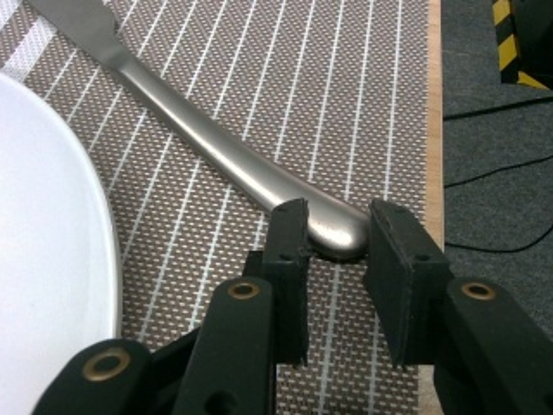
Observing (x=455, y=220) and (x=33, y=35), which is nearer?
(x=33, y=35)

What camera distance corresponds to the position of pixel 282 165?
0.13 meters

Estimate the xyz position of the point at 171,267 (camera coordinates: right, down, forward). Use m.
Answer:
(-0.031, 0.018, 0.115)

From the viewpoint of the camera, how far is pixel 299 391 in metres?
0.10

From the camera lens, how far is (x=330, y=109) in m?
0.14

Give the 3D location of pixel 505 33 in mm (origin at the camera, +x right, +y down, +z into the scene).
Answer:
(626, -475, 974)

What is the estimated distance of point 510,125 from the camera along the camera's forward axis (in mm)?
861

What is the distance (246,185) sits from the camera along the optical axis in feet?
0.37

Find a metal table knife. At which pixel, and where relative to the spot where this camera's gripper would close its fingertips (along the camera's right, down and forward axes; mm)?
(199, 130), offset (-42, -31, 13)

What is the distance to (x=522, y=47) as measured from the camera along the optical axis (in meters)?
0.92

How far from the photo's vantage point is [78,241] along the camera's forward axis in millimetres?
104

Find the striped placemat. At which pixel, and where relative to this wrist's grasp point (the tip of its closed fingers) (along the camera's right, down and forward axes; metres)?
(329, 78), offset (0.004, -0.057, 0.035)

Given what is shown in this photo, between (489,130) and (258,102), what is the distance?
0.89 meters

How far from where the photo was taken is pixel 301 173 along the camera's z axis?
0.13 meters

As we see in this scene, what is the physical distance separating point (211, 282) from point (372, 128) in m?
0.08

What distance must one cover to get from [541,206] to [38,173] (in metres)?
0.92

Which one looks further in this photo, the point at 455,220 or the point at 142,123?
the point at 455,220

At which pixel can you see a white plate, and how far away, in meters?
(9, 217), 0.116 meters

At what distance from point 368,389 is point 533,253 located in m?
0.80

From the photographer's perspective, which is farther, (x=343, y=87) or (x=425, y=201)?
(x=343, y=87)
